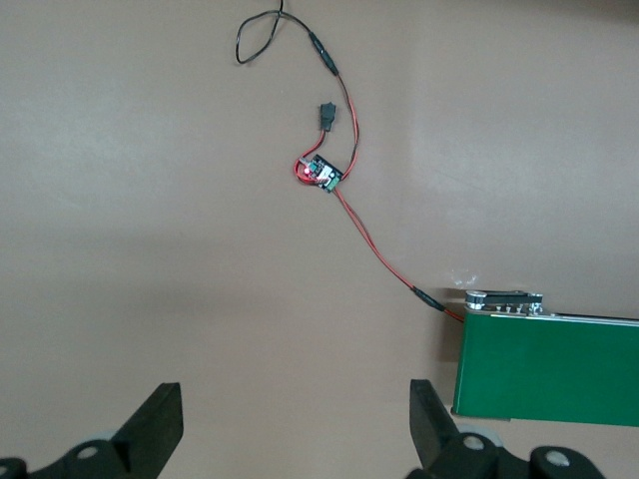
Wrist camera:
What's the approach distance from the fingertips to the small circuit board seen at (318, 170)? No need to be exact. -> Approx. 402 millimeters
For the fingers to point straight at the small circuit board seen at (318, 170), how much horizontal and vertical travel is needed? No need to be exact. -> Right: 3 millimeters, up: 133 millimeters
